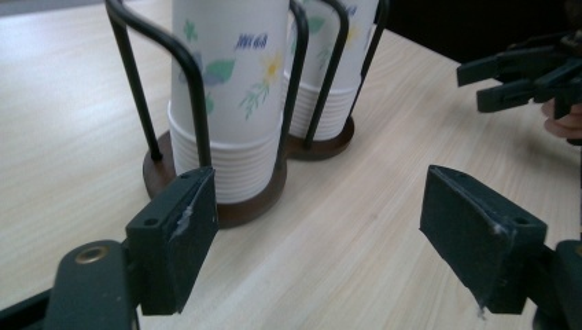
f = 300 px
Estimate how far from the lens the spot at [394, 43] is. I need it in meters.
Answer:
0.508 meters
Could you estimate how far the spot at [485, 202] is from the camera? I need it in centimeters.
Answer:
7.3 centimeters
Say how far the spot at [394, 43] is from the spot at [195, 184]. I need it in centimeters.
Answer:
51.5 centimeters
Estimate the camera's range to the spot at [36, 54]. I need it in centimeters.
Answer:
29.9 centimeters
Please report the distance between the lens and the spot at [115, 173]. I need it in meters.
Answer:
0.217 meters
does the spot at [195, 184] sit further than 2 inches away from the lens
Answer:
Yes
